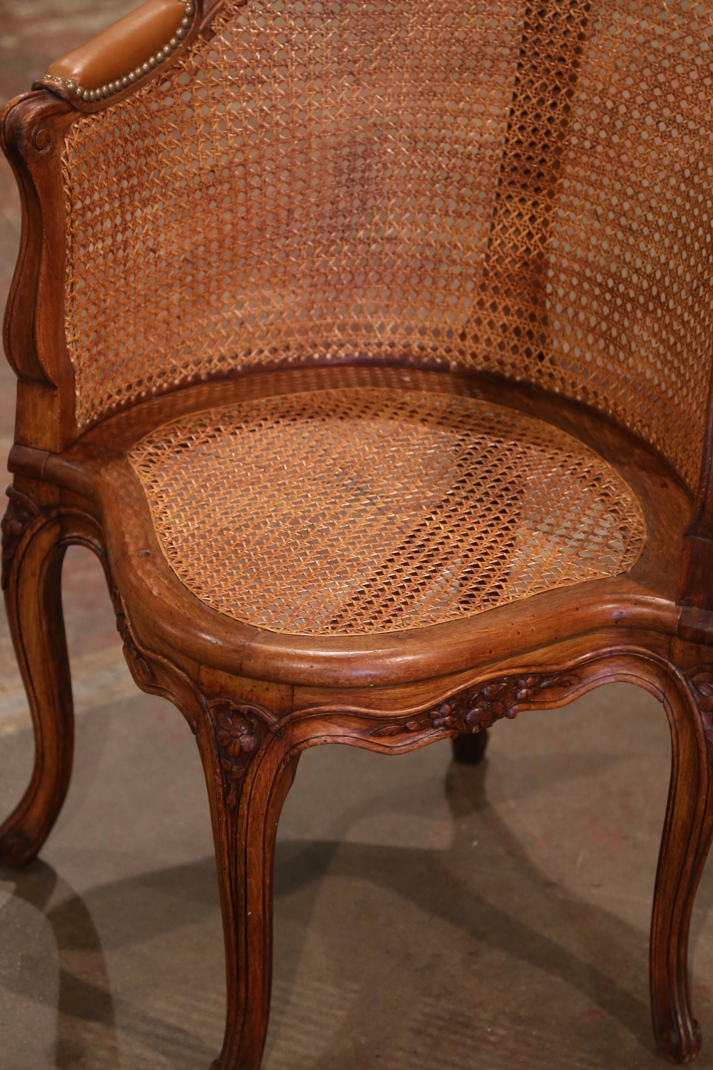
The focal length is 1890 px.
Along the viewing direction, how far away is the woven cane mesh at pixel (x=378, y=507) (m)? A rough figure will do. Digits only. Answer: 1.7
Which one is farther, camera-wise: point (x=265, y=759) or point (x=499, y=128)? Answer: point (x=499, y=128)
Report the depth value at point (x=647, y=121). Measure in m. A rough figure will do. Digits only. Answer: 1.8
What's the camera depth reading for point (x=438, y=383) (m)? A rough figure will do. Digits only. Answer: 1.9
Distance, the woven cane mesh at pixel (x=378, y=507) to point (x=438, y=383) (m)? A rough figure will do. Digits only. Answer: 0.3
